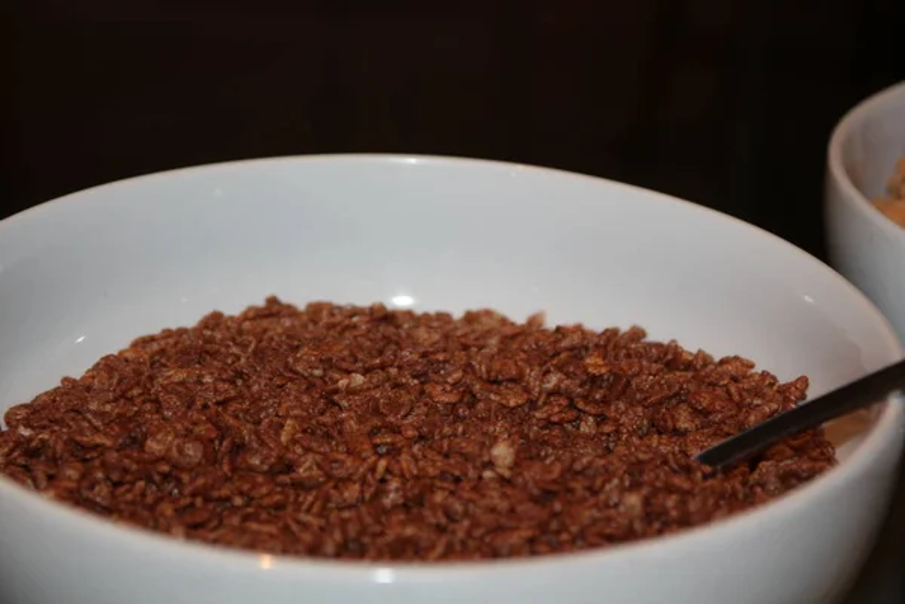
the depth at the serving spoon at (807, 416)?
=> The depth is 54.0 cm.
